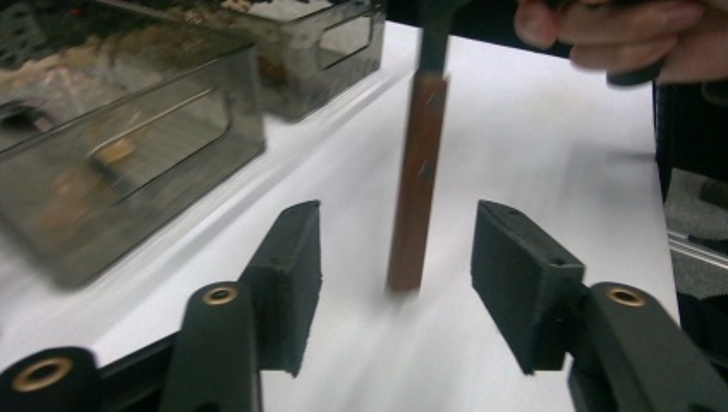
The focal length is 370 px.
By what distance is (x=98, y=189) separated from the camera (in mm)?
168

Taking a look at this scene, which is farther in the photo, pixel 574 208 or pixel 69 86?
pixel 69 86

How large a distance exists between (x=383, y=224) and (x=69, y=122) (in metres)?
0.157

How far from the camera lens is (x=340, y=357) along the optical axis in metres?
0.164

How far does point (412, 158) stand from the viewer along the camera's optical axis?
0.482 ft

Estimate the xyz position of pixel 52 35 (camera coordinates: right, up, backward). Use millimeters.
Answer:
(-277, 152, -329)

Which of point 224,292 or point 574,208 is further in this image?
point 574,208

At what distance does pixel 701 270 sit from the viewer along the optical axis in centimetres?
102.7

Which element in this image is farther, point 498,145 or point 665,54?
point 498,145

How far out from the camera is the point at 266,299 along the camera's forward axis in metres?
0.071

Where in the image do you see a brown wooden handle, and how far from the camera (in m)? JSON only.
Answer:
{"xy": [418, 172], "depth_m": 0.148}

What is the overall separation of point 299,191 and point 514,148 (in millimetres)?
173

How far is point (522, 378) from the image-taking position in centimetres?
16.3

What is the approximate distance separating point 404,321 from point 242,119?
0.518ft

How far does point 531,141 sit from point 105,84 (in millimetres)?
370

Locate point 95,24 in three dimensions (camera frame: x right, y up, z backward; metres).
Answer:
(-0.211, 0.143, -0.290)

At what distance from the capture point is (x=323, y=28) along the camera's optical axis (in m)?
0.283

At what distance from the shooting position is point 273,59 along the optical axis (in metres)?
0.268
